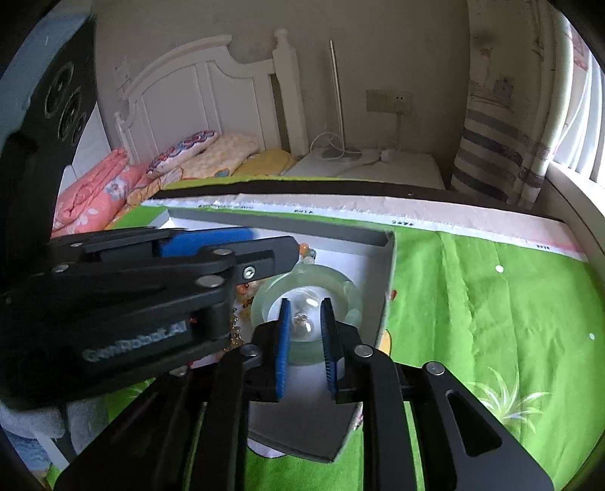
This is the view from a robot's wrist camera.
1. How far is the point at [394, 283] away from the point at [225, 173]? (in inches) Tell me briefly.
The estimated distance from the point at [225, 173] to the point at [394, 283] is 32.0 inches.
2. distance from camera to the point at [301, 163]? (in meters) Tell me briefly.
From the viewpoint of this photo, the point at [301, 163] is 0.829 meters away.
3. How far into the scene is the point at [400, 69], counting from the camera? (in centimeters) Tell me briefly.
The point at [400, 69] sits 61.2 centimeters from the camera.
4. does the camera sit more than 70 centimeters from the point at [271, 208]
No.
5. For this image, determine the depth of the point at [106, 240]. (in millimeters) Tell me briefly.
From the lens, the point at [106, 240] is about 83 millimeters away.
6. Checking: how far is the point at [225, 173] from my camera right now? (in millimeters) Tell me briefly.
Seen from the camera, the point at [225, 173] lies at a depth of 828 millimeters.
